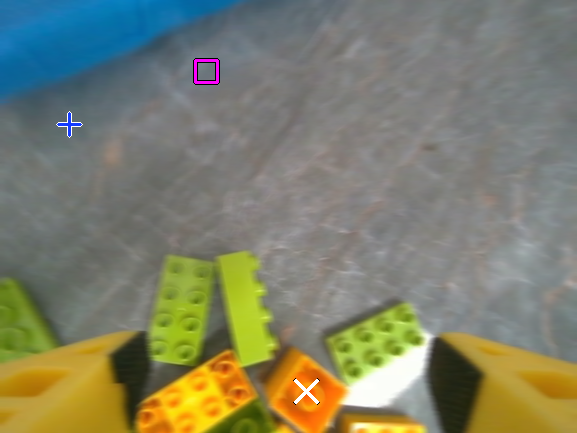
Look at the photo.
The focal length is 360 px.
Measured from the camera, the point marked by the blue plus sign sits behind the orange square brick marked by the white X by 0.041 metres.
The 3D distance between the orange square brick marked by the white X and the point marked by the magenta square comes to 0.227 metres.
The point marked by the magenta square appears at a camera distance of 0.263 metres.
